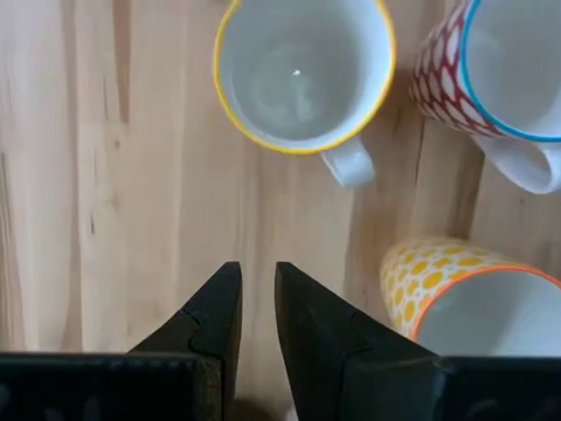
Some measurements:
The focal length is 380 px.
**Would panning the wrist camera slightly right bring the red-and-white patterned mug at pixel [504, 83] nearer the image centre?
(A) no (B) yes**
B

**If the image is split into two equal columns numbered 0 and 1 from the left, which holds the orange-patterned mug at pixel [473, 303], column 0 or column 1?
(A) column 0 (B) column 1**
B

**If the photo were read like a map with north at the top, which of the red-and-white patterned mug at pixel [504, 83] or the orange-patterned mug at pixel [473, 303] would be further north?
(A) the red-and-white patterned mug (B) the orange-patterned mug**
A

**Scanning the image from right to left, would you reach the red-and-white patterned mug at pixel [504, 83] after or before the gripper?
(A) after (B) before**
B

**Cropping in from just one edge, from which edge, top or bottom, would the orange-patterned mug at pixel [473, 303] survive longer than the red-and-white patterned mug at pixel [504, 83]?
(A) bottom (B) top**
B

